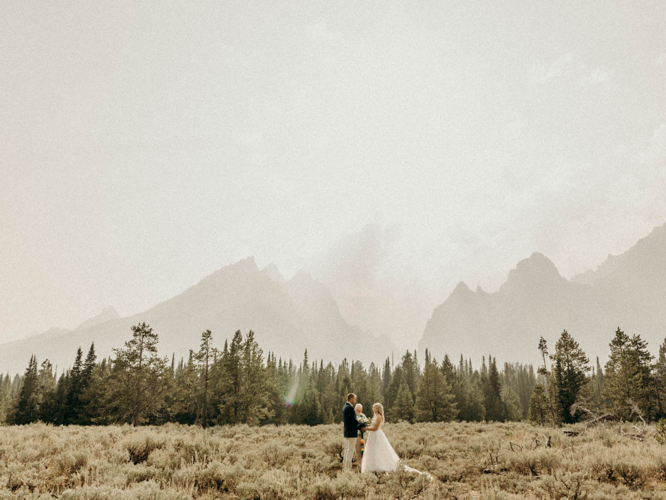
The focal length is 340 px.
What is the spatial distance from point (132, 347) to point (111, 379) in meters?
4.11

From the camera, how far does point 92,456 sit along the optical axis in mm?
8957

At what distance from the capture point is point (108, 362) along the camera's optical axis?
50.7m

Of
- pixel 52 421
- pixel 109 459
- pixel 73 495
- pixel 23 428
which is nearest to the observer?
pixel 73 495

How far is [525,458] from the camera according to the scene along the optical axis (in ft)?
34.8

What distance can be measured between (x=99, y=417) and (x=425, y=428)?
119 feet

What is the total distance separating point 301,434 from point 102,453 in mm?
12230

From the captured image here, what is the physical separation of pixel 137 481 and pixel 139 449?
10.1ft

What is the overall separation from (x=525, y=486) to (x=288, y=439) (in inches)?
465

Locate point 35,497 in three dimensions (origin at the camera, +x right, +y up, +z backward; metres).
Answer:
(-5.39, -4.52, -6.35)

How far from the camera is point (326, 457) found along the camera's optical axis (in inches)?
482

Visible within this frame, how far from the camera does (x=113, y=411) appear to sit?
123 feet

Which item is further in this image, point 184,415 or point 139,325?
point 184,415

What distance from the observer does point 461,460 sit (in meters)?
11.8

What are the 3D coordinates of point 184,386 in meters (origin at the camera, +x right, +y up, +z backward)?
(-17.52, -16.34, -40.66)

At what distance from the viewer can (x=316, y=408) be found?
5337 cm

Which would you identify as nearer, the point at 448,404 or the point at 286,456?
the point at 286,456

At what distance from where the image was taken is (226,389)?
40467mm

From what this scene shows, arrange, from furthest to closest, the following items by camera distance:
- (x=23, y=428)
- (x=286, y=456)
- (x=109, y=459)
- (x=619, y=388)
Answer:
(x=619, y=388)
(x=23, y=428)
(x=286, y=456)
(x=109, y=459)

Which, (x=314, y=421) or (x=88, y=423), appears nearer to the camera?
(x=88, y=423)

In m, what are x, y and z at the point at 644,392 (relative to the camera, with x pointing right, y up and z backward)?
(33.69, -15.51, -34.68)

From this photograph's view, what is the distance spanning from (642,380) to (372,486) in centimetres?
4346

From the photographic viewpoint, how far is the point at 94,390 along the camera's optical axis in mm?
42207
